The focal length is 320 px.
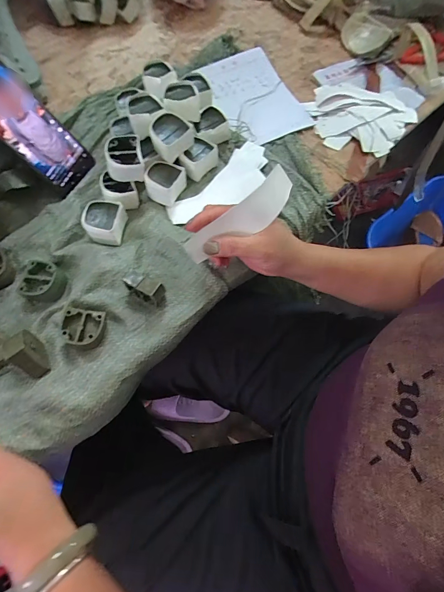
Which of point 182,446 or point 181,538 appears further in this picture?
point 182,446

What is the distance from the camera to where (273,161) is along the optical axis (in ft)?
1.483

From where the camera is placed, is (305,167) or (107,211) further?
(305,167)

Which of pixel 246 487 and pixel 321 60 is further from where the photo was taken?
pixel 321 60

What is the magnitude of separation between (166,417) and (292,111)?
84.6 centimetres

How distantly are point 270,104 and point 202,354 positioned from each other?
0.406 meters

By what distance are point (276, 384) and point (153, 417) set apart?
62.8 cm

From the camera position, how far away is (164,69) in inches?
19.34

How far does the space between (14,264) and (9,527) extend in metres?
0.284

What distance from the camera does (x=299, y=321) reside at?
460 millimetres

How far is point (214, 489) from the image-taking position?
434 mm

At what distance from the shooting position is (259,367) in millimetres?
450

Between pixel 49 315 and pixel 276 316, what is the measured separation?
0.290 metres

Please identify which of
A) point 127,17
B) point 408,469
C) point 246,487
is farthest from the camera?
point 127,17

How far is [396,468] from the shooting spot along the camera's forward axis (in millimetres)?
202

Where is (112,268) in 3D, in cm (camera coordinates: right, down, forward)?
(-12.8, -3.2, 37.7)

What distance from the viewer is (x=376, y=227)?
1.082m

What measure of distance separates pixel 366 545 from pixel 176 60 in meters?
0.672

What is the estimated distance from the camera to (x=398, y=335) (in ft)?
0.825

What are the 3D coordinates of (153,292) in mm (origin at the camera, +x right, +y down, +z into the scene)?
(-73, -4, 344)

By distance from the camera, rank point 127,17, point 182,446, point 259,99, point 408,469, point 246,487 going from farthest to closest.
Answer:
1. point 182,446
2. point 127,17
3. point 259,99
4. point 246,487
5. point 408,469

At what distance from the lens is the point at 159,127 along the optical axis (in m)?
0.410

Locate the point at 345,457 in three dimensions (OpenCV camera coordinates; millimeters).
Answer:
(90, 119, 236)
